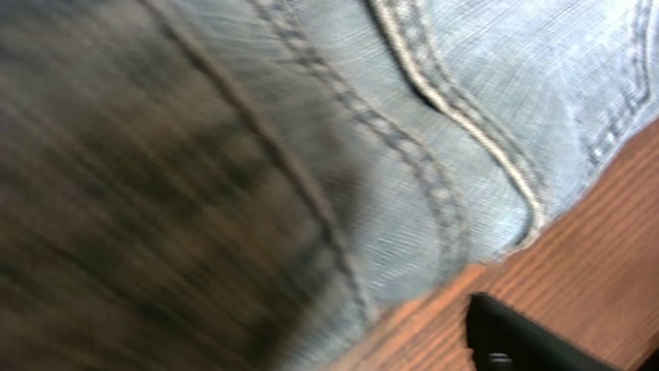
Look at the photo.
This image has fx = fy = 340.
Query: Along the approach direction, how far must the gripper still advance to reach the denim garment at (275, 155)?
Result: about 17 millimetres
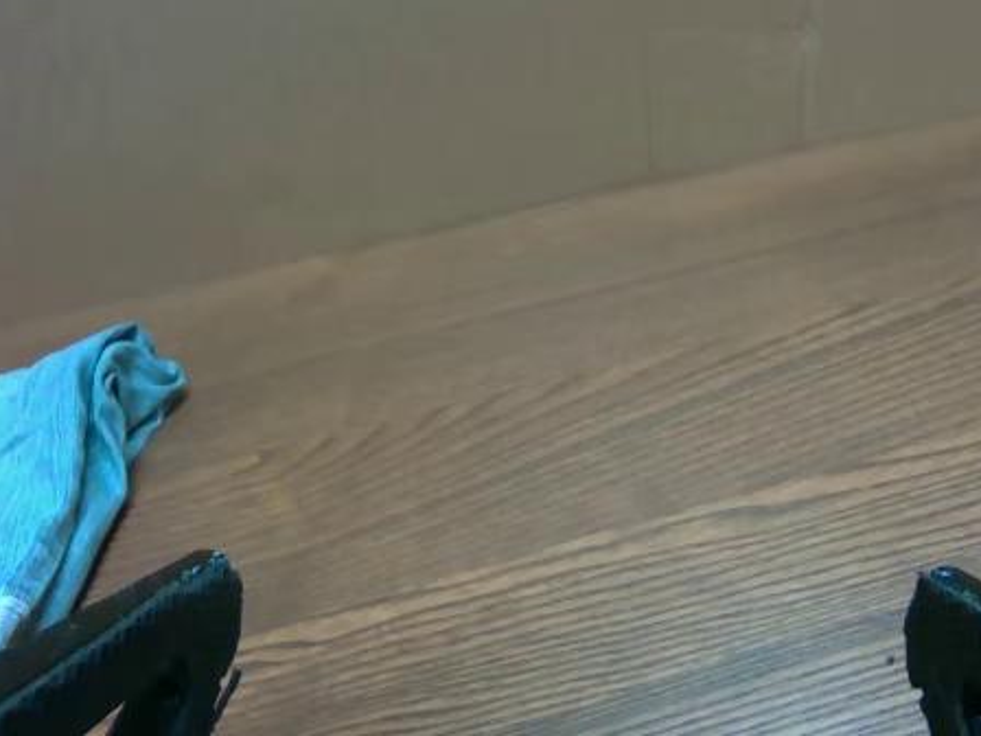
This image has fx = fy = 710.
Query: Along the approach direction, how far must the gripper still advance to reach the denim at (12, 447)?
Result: about 239 millimetres
